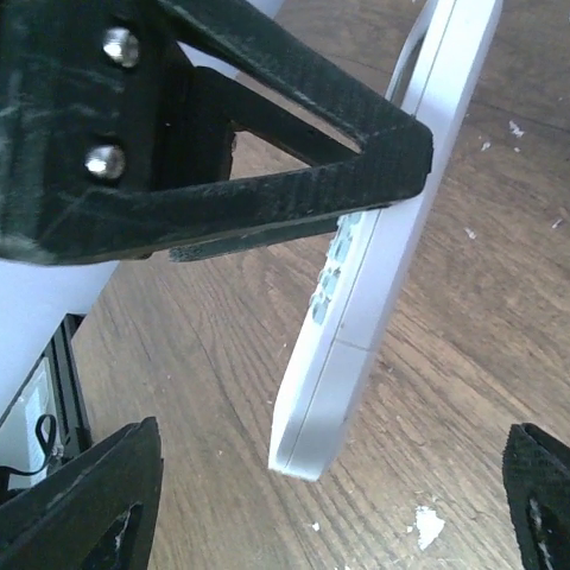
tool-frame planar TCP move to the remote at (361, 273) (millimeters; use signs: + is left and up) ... (-4, 29)
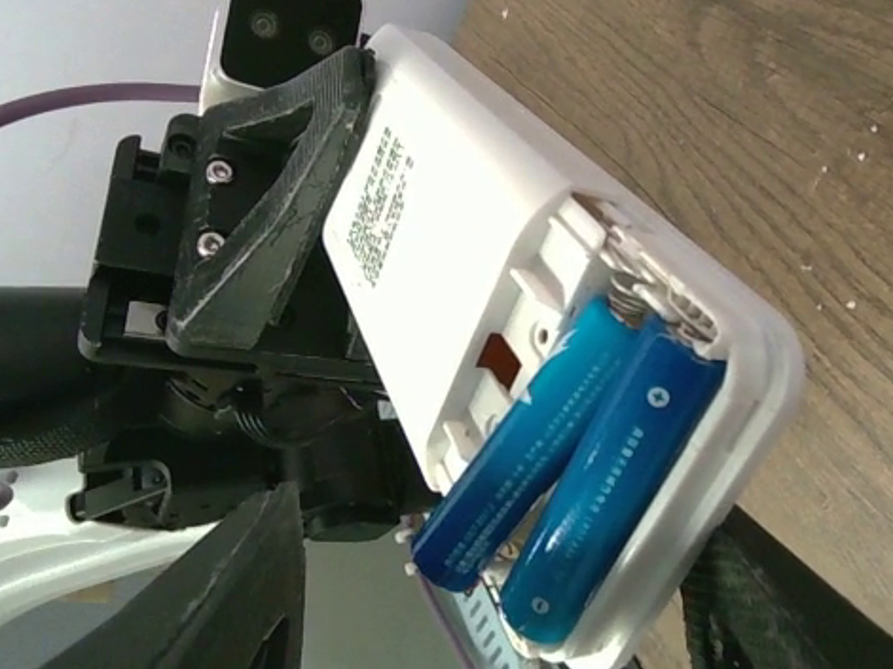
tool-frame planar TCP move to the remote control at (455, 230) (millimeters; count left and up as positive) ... (10, 29)
